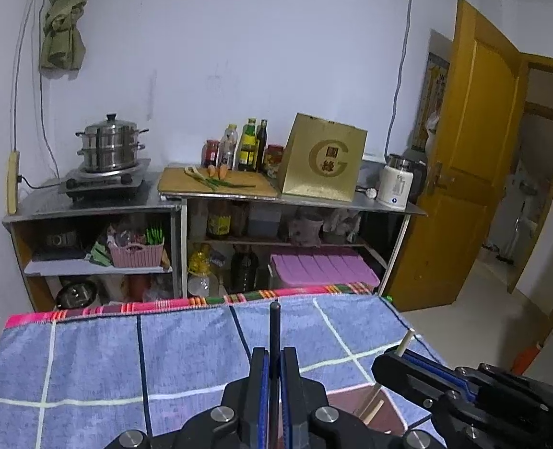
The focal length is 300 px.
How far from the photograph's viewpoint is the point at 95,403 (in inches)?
10.87

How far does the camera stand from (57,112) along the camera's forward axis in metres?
1.087

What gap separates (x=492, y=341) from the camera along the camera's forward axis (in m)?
1.556

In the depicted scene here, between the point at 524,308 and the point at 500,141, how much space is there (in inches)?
71.68

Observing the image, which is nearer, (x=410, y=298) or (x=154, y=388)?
(x=154, y=388)

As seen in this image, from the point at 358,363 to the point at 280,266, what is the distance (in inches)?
39.16

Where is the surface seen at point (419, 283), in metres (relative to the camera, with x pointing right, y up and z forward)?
(0.886, -0.335, 1.645)

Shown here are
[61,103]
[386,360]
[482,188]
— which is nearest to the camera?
[386,360]

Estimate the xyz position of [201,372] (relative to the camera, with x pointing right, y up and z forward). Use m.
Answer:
(-0.108, -0.204, 0.367)

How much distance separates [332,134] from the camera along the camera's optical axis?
41.67 inches

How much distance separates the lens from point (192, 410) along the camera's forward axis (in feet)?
1.003

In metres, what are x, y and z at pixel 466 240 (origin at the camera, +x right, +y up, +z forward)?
(1.250, -0.049, 1.659)

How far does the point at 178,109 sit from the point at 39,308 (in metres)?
1.139

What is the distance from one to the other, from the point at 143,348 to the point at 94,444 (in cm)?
17.1

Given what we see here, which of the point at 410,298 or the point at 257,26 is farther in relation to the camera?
the point at 410,298

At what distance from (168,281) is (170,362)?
2.834 feet

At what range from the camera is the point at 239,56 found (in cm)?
126.4

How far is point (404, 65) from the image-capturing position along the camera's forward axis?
1.444m

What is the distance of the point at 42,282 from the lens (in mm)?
1033

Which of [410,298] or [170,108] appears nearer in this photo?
[170,108]

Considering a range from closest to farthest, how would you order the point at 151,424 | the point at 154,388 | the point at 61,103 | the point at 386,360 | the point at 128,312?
the point at 386,360 < the point at 151,424 < the point at 154,388 < the point at 128,312 < the point at 61,103

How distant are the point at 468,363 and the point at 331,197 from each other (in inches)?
51.04

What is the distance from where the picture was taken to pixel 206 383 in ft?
1.154
